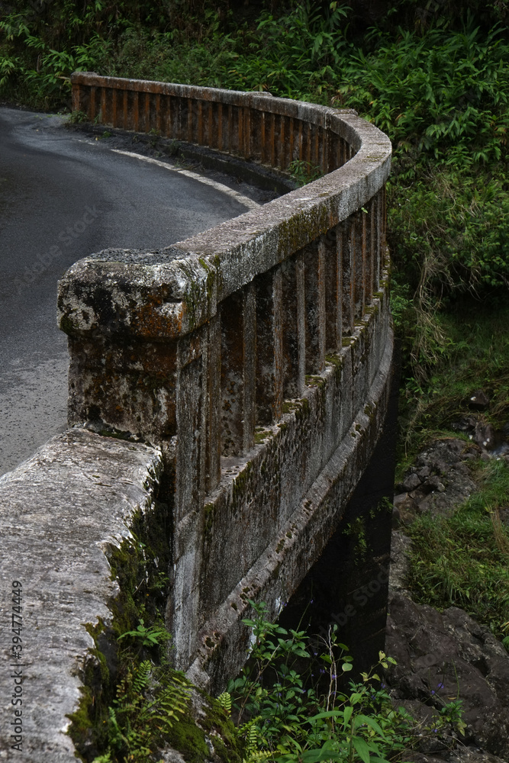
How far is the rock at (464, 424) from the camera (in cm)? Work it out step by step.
Opposite edges: (451, 427), (477, 421)
Real size ≈ 29.6 cm
Apparent size = √((477 - 451)² + (427 - 421)²) = 27 px
Focal length ≈ 850 px
Depth = focal length × real size / apparent size = 850 × 29.6 / 27 = 931.9 cm
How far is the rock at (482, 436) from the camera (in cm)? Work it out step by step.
Opposite edges: (483, 420), (483, 448)
Real size ≈ 30.4 cm
Apparent size = 448 - 420 = 28 px
Depth = focal length × real size / apparent size = 850 × 30.4 / 28 = 922.9 cm
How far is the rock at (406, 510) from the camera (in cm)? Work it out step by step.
Opposite edges: (405, 492), (405, 524)
Real size ≈ 32.6 cm
Apparent size = 524 - 492 = 32 px
Depth = focal length × real size / apparent size = 850 × 32.6 / 32 = 865.9 cm
